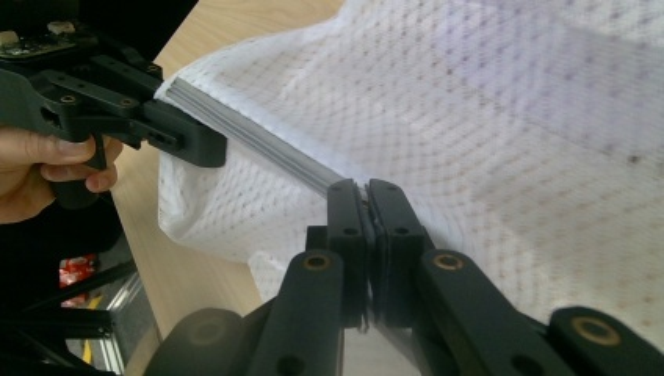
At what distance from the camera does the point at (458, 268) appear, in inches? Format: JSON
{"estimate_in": 2.6}
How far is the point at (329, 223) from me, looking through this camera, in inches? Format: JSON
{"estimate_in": 3.2}
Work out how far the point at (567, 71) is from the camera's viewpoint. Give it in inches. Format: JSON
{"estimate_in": 5.3}
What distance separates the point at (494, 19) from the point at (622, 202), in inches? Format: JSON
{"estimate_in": 3.7}
